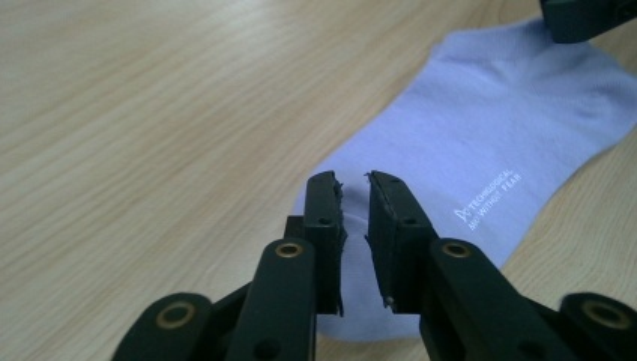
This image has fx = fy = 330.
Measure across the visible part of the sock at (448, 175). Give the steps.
True span ≈ 8.4 cm
Edge pixels: (383, 111), (517, 243)
Span in the image = sqrt((517 - 383)^2 + (243 - 111)^2) = 188 px
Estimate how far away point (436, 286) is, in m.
0.065
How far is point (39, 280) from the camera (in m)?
0.129
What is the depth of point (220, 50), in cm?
18.5
